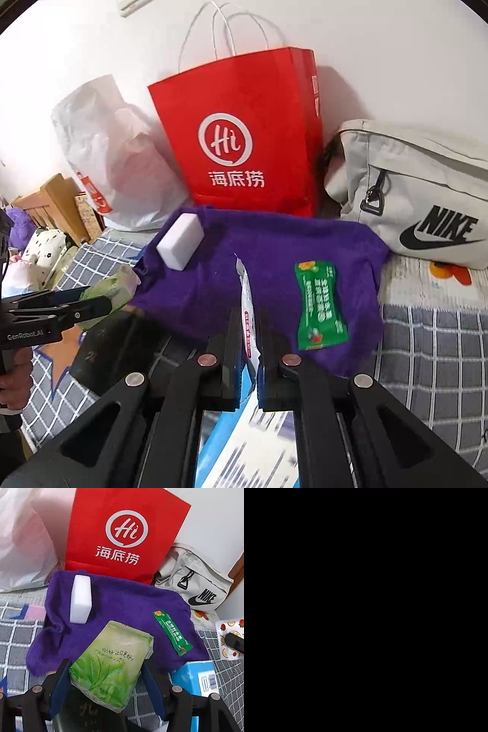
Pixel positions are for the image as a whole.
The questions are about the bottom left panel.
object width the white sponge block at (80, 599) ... 3.4 centimetres
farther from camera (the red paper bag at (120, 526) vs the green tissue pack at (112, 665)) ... The red paper bag
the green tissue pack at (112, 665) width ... 5.0 centimetres
